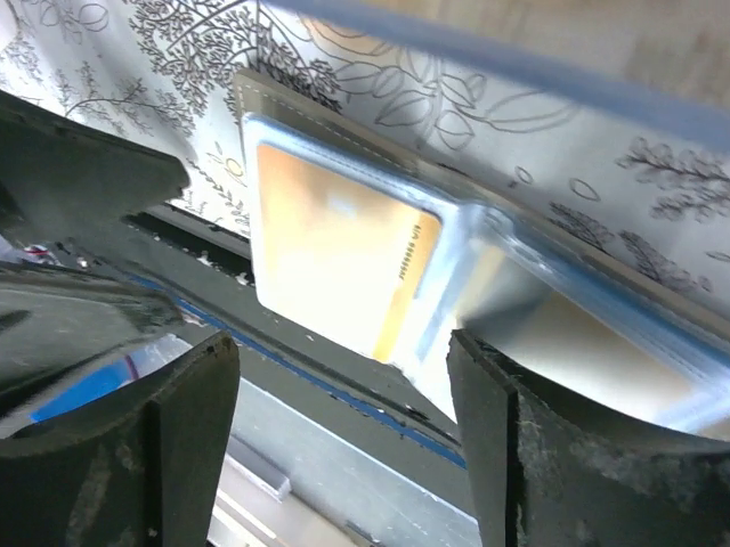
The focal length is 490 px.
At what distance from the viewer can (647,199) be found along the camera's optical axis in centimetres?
10.1

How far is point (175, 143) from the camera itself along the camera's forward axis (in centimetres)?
19.0

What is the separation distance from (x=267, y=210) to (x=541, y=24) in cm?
9.4

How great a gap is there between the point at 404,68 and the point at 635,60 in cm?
4.7

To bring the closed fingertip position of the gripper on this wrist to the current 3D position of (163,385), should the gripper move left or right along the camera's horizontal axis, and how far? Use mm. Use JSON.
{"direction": "left", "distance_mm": 34}

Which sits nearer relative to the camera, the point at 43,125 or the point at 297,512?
the point at 43,125

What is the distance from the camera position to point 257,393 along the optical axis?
352mm

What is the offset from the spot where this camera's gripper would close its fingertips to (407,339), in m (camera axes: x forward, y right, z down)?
(0.023, 0.021, 0.003)

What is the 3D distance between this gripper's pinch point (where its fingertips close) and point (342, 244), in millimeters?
29

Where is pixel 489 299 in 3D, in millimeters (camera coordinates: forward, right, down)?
(139, 35, 7)

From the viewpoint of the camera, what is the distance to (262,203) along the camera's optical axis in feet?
0.507

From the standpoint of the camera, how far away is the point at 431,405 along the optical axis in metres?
0.214

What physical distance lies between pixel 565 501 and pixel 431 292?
3.22 inches

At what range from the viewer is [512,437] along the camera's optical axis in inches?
3.75

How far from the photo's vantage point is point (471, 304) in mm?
144

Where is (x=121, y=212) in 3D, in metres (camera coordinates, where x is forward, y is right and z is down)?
(0.188, -0.095, -0.024)

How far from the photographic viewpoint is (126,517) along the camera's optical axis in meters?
0.074

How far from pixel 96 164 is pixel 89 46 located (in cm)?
4.6

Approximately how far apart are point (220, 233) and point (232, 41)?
0.345ft

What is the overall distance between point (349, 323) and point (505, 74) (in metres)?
0.105

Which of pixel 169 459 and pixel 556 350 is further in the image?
pixel 556 350

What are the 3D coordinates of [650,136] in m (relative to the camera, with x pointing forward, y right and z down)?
(0.093, 0.053, -0.025)

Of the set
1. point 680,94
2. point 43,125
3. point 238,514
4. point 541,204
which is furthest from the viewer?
point 238,514

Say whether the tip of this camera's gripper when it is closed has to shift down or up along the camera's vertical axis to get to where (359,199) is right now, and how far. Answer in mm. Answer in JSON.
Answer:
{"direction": "up", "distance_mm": 40}

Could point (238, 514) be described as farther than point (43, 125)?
Yes

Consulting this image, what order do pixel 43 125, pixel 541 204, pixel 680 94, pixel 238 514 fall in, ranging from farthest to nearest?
pixel 238 514 > pixel 43 125 > pixel 541 204 > pixel 680 94

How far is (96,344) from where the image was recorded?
0.127 meters
